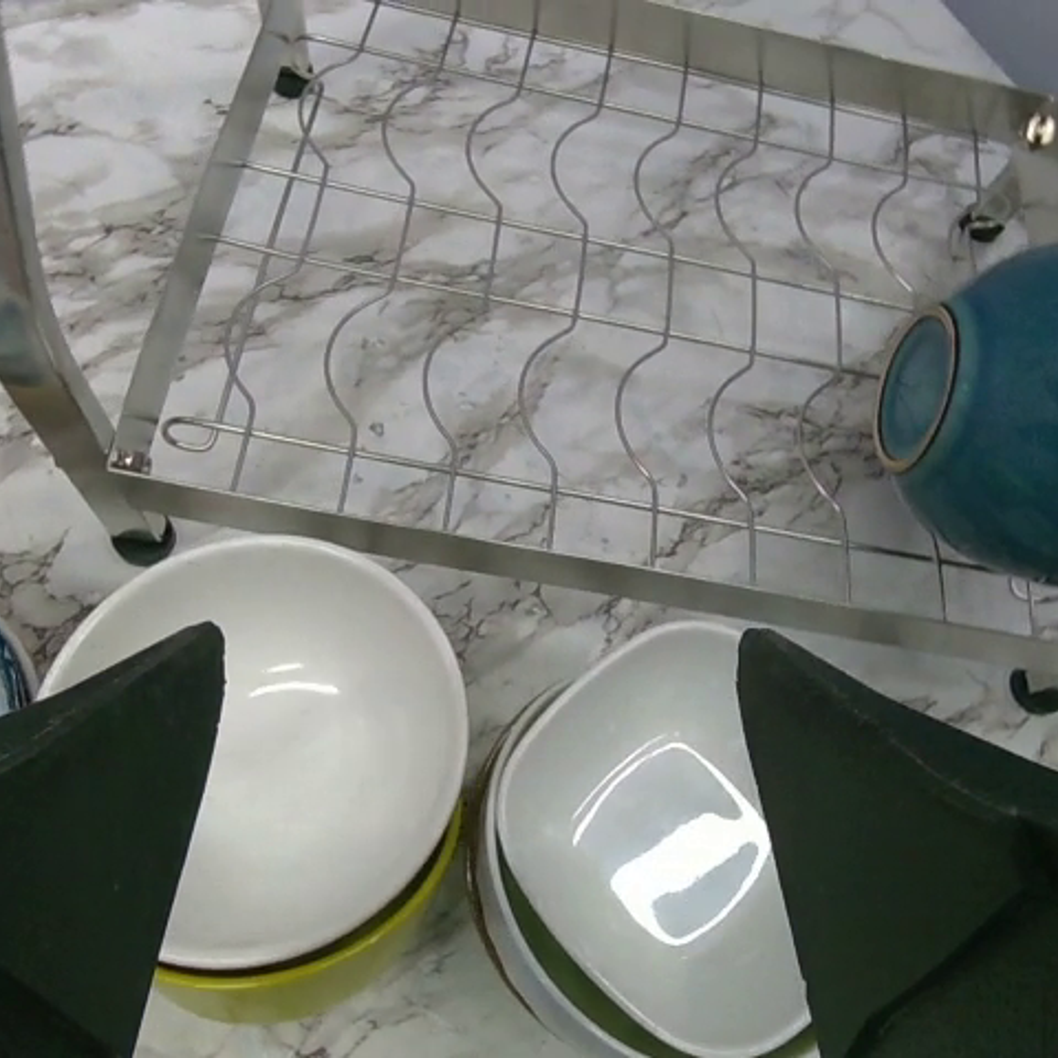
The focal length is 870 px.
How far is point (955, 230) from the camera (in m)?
0.475
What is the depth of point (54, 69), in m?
0.431
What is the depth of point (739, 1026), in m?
0.218
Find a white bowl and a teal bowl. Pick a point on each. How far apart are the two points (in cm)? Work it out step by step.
White bowl: pixel (342, 737), depth ≈ 27.8 cm
Teal bowl: pixel (1048, 408), depth ≈ 26.3 cm
Difference in the image plane ≈ 24.3 cm
Depth difference = 27.8 - 26.3 = 1.5 cm
Distance = sqrt(difference in the image plane^2 + depth difference^2) = sqrt(24.3^2 + 1.5^2) = 24.3 cm
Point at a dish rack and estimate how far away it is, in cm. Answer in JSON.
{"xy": [543, 281], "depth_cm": 42.2}
